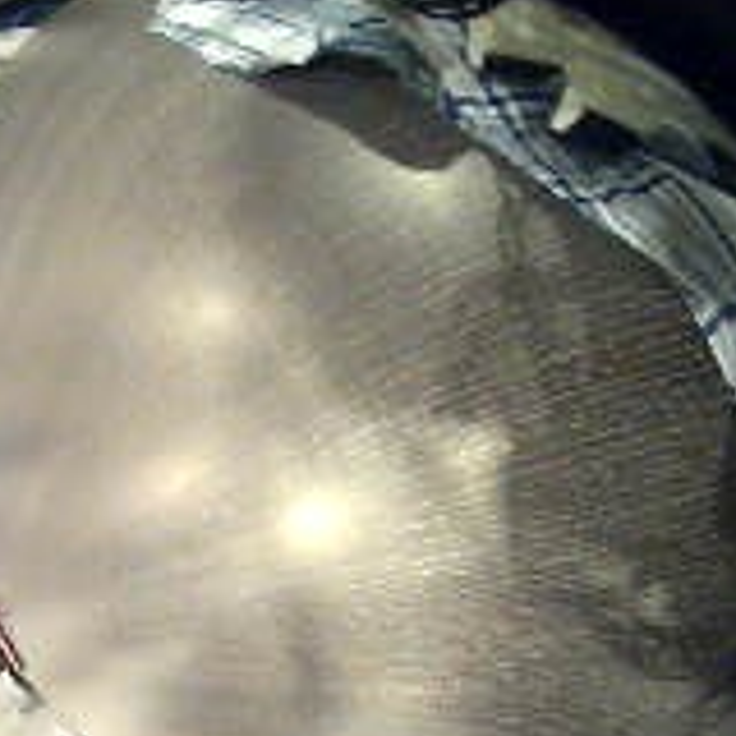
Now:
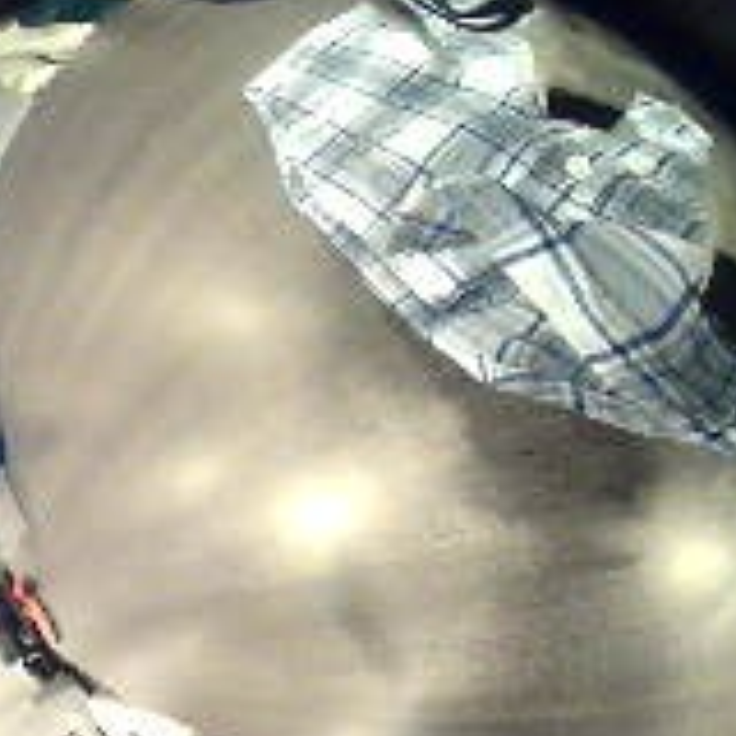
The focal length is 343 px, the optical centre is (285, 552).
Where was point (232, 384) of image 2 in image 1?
[109, 411]
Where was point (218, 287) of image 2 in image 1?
[88, 273]
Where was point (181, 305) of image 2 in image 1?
[55, 306]
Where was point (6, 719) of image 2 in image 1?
out of view
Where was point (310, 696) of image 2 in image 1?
out of view
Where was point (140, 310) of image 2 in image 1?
[23, 317]
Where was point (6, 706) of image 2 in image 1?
out of view
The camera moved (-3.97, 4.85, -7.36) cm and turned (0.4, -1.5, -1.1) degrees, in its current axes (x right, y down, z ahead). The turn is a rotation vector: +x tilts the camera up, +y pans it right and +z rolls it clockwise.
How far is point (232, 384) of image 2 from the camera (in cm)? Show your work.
In image 1: (109, 411)
Lens distortion: too large to triangulate
Depth: about 21.6 cm
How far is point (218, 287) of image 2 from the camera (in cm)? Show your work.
In image 1: (88, 273)
Lens distortion: too large to triangulate
Depth: about 19.2 cm
